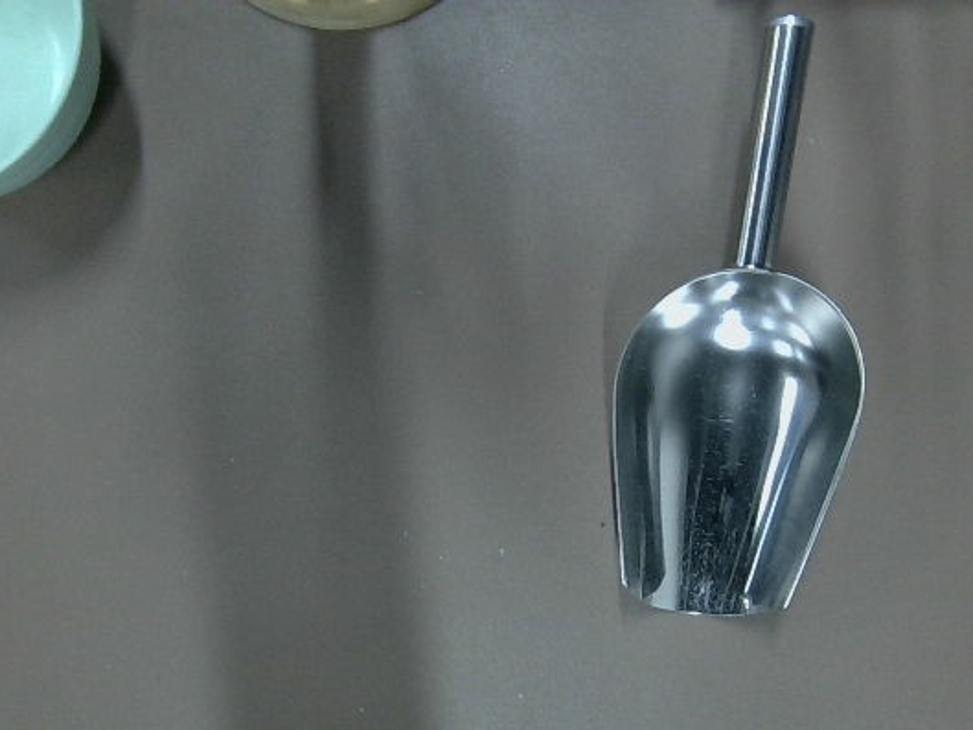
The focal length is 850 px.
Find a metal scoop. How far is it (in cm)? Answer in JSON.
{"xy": [738, 442], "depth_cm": 34.2}
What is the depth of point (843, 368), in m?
0.328
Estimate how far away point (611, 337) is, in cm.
37.0
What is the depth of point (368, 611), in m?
0.372
